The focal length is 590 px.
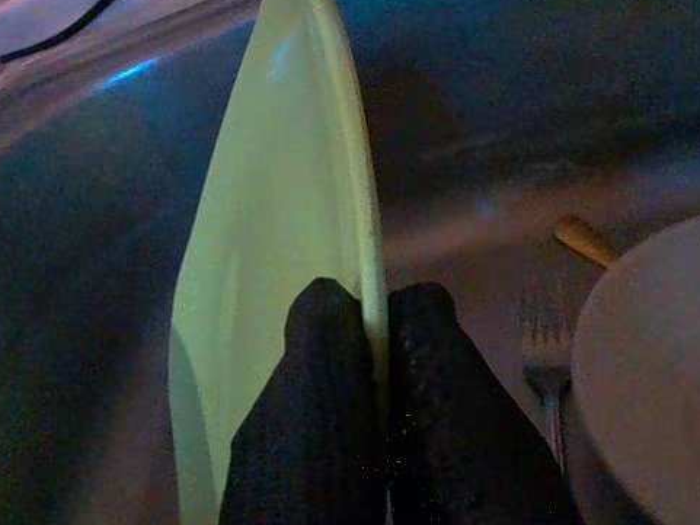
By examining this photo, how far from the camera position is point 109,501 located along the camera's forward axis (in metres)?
0.30

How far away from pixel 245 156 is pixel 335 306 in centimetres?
14.0

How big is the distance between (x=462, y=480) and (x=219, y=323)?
0.18 m

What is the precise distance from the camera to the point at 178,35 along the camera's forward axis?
318 millimetres

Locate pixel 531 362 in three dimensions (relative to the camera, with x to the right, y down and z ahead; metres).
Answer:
(0.092, 0.051, 0.297)

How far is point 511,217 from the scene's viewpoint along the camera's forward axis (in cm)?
35.6

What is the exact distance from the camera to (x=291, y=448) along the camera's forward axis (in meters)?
0.06

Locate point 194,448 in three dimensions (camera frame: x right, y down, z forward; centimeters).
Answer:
(-6.5, 7.7, 24.0)

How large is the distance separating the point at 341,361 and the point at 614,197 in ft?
1.01

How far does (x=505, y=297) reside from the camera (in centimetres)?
33.3

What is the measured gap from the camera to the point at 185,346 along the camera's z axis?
0.26m

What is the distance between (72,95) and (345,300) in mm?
297

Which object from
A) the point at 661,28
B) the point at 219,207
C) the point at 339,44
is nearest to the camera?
the point at 339,44

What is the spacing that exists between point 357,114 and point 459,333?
40 millimetres

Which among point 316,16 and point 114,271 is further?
point 114,271

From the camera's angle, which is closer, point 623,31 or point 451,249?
point 623,31

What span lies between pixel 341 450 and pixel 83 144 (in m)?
0.31

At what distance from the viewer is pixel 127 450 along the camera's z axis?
0.32 metres

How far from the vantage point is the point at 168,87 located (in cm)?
32.0

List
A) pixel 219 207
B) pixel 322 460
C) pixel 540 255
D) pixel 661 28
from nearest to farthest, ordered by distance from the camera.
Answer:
pixel 322 460 → pixel 219 207 → pixel 661 28 → pixel 540 255

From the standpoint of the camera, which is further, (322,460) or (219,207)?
(219,207)

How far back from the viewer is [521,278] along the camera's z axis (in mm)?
337

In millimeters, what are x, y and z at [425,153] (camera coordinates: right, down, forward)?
(44, -64, 344)
